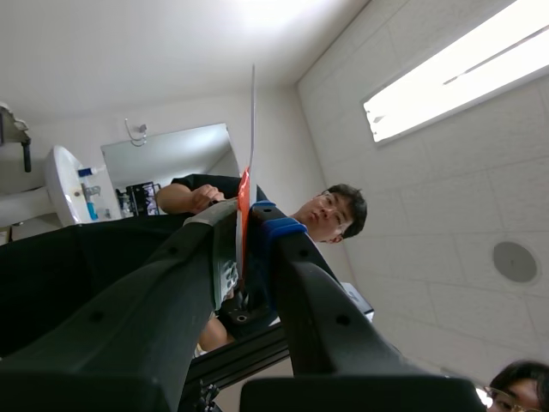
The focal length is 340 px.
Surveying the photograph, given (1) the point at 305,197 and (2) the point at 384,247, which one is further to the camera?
(1) the point at 305,197

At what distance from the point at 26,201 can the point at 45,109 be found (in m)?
0.57

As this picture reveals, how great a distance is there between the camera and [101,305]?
6.6cm

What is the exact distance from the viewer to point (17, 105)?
1868 mm

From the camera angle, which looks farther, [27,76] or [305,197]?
[305,197]

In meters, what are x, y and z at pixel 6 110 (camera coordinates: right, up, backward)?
(-1.396, 0.480, -1.689)

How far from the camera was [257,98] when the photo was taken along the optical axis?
2.66 metres

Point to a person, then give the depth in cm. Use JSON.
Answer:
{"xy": [330, 215], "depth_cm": 102.2}

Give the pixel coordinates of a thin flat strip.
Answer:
[252, 129]

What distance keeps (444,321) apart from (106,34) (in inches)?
92.28

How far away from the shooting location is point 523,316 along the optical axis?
4.889ft

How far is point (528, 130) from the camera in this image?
1.25 meters

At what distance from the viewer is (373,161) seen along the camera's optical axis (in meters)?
2.13

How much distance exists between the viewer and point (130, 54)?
1734 millimetres

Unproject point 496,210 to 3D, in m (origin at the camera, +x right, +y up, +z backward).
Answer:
(0.953, -0.029, -1.460)

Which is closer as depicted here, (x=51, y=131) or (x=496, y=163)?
(x=496, y=163)

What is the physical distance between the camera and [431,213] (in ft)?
5.94

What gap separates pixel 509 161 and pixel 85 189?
94.58 inches

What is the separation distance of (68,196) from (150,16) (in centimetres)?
109.9
